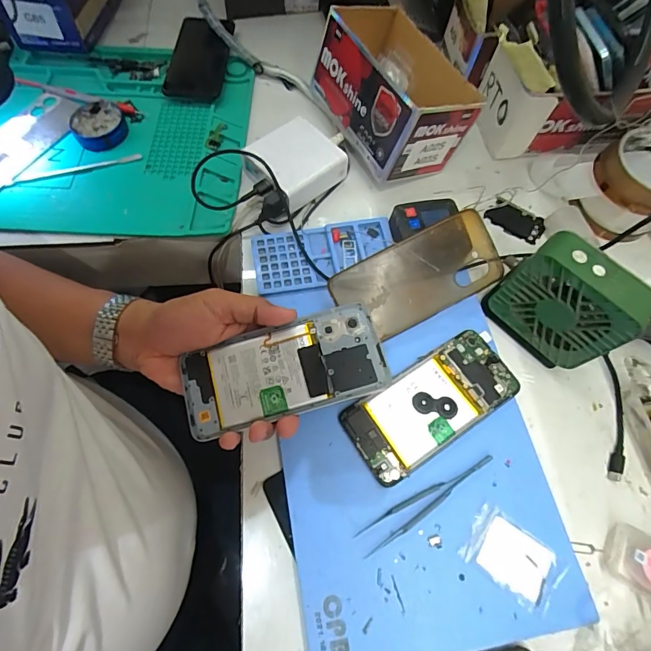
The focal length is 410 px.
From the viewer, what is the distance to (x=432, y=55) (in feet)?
1.510

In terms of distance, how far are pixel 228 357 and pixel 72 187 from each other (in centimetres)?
31.3

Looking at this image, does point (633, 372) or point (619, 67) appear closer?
point (633, 372)

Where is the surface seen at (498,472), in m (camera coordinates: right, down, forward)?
(0.147, 0.125, 0.367)

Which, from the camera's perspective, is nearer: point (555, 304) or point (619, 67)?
point (555, 304)

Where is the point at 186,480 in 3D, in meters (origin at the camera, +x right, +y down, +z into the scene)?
(-0.151, 0.166, 0.447)

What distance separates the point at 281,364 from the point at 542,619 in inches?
10.85

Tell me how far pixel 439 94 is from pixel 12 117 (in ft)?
1.730

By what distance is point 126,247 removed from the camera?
1.487ft

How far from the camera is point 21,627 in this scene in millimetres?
240

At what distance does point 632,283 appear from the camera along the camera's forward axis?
32.9cm

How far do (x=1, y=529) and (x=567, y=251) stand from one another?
1.386ft

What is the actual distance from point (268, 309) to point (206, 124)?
314mm

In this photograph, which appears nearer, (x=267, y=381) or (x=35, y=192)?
(x=267, y=381)

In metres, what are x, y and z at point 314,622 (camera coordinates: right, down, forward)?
(-0.009, 0.220, 0.319)

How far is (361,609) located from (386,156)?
0.409m

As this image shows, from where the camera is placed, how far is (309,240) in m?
0.436

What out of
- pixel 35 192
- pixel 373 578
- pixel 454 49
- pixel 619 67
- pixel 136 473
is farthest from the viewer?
pixel 454 49

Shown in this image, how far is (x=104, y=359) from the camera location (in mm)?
352

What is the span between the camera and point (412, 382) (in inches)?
14.96

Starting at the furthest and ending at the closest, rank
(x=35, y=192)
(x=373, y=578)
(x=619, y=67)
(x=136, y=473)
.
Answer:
(x=35, y=192) → (x=619, y=67) → (x=136, y=473) → (x=373, y=578)

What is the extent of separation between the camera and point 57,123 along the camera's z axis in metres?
0.488

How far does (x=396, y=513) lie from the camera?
1.131ft
